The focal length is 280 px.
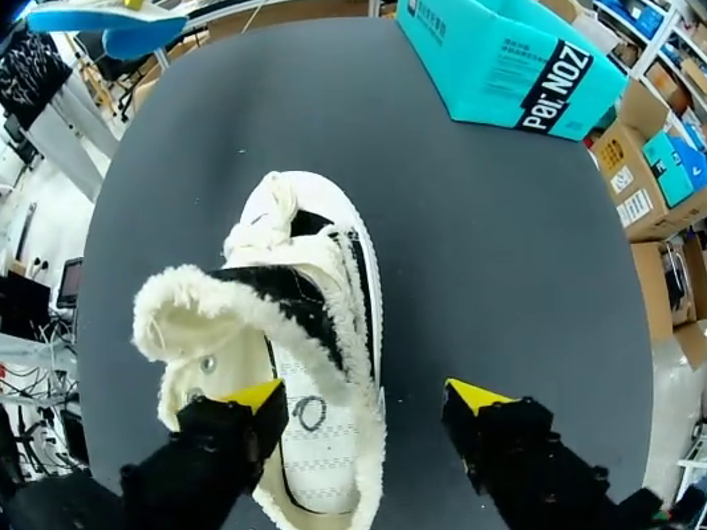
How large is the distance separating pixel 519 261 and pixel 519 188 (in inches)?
3.38

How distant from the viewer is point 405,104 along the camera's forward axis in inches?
11.26

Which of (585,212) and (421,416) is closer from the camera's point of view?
(421,416)

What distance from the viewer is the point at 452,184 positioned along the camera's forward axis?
0.25 meters

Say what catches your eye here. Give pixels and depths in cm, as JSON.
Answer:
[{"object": "teal shoebox", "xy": [503, 57], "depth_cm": 18.0}]

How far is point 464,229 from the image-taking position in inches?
9.05

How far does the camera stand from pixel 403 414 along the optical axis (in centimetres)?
18.0

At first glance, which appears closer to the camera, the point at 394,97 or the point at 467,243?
the point at 467,243

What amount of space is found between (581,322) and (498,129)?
24.0 centimetres

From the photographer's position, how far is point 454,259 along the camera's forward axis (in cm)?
22.0

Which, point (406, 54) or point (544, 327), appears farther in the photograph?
point (406, 54)

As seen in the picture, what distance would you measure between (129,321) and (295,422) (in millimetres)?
188

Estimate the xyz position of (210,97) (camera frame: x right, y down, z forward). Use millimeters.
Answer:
(-201, -236, 301)

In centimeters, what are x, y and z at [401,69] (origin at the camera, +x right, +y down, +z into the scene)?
(6.4, -27.4, 31.6)

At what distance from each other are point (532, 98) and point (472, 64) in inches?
3.45

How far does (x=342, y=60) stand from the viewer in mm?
323

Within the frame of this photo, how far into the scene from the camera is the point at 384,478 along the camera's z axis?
0.16 m

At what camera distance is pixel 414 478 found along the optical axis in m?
0.16
